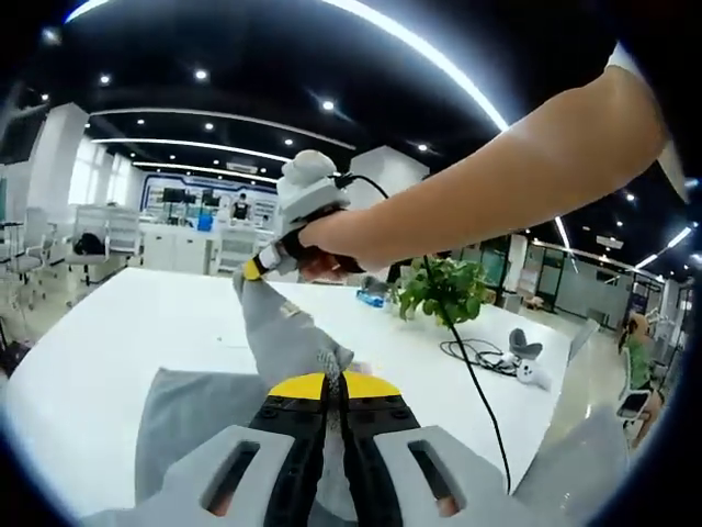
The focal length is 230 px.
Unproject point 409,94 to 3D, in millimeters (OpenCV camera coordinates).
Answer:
(818, -2194, 2271)

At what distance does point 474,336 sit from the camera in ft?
2.786

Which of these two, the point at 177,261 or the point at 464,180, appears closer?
the point at 464,180

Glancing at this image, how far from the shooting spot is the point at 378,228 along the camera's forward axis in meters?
0.204

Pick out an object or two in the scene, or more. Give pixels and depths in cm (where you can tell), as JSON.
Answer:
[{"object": "white table", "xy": [99, 362]}, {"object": "grey towel", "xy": [187, 412], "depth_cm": 23.9}, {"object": "potted plant", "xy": [444, 288], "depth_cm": 77.3}, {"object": "black cable", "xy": [474, 354]}]

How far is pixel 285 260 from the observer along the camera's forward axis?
0.280 metres

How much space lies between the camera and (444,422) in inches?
13.37

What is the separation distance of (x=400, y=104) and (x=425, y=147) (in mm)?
1199

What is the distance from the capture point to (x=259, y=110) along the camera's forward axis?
2942 millimetres

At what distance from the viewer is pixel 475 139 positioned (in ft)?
9.272

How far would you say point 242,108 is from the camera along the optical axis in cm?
284.6

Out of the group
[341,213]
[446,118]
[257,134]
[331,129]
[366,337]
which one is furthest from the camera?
[257,134]

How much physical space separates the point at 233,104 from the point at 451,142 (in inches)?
141.85

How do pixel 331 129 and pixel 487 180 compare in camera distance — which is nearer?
pixel 487 180

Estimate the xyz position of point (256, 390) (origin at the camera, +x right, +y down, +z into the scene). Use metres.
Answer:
(-0.159, 0.219, 0.353)

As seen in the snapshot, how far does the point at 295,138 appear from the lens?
4122mm

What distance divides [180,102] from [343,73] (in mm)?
2785

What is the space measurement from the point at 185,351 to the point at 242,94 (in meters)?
3.661
